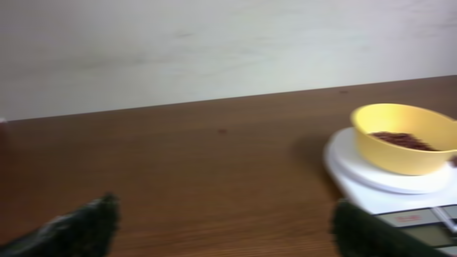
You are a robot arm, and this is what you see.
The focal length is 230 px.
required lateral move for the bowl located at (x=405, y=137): right
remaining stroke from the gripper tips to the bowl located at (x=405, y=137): 218 millimetres
